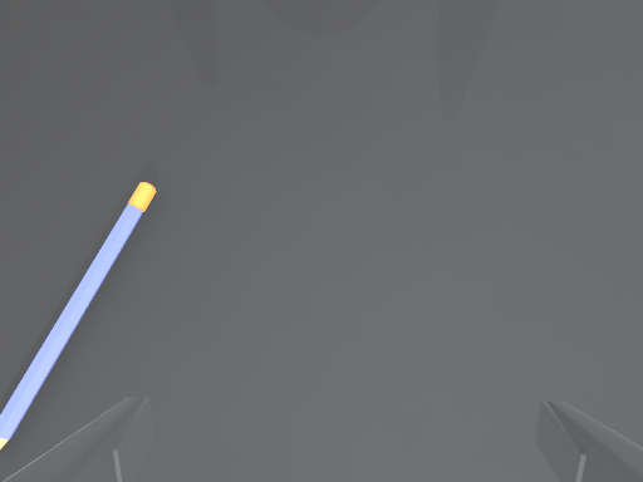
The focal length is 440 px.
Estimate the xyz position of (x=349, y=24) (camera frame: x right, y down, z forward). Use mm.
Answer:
(14, -106, 218)

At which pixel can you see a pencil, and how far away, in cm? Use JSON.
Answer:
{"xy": [73, 313], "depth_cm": 16.6}

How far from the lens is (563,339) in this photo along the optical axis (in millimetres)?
148

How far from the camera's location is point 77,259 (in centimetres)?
18.3

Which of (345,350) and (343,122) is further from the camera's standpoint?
(343,122)

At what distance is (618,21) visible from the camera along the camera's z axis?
19.9cm

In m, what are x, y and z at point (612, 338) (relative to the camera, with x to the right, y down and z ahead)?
(0.096, 0.032, 0.146)

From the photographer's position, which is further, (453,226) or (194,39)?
(194,39)

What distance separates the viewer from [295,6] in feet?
0.74

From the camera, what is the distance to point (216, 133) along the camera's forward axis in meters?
0.20

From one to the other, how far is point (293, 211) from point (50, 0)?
0.670 ft

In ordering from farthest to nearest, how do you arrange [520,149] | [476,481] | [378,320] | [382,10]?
[382,10] > [520,149] > [378,320] > [476,481]

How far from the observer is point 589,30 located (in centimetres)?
19.9

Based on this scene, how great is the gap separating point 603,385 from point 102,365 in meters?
0.17

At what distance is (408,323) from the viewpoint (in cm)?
15.6

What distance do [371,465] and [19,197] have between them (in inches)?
7.32

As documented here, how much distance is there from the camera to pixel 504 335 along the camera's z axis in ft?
0.49

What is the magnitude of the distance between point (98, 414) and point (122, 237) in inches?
2.61
